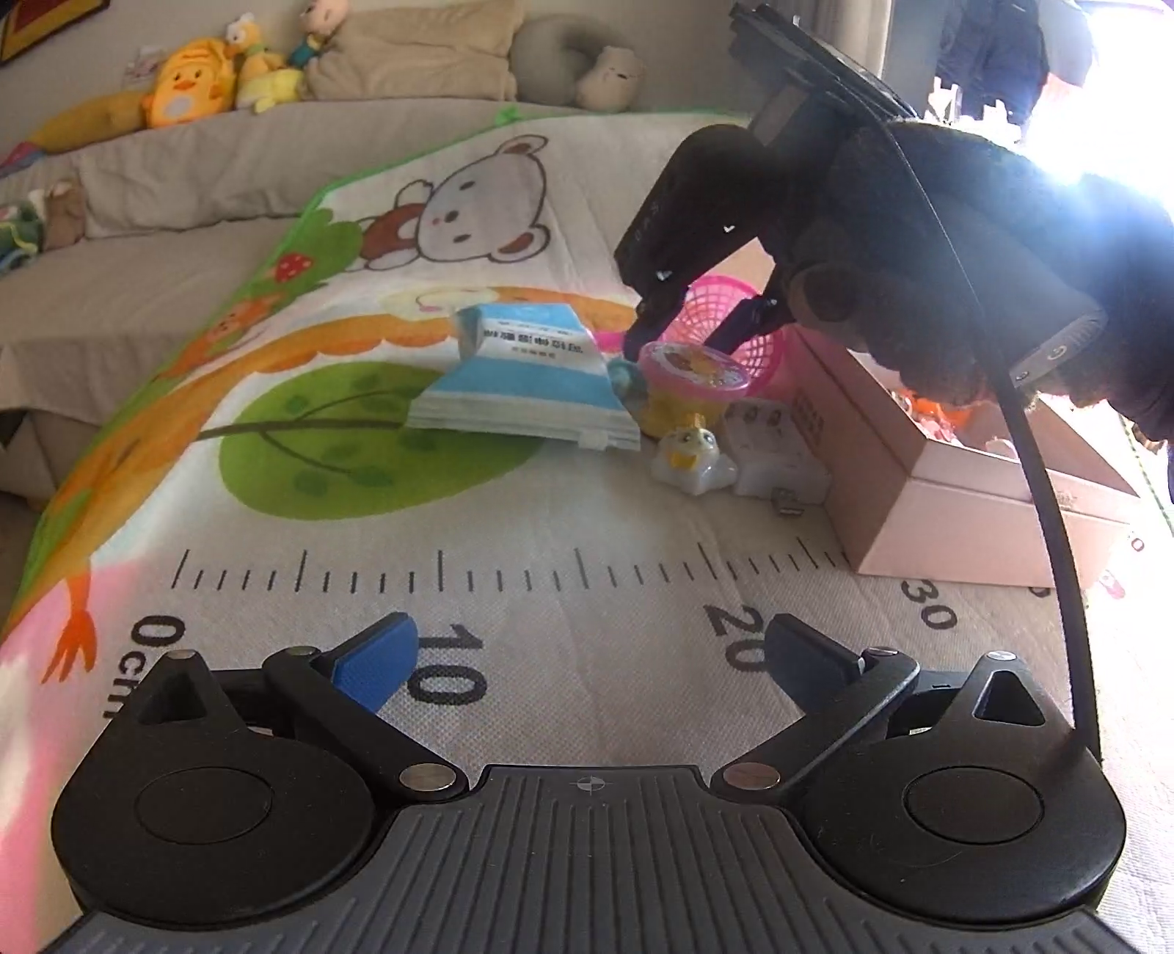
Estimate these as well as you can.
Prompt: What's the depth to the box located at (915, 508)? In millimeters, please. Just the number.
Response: 193

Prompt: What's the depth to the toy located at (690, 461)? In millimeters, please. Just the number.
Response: 234

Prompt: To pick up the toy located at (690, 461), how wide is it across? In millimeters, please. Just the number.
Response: 28

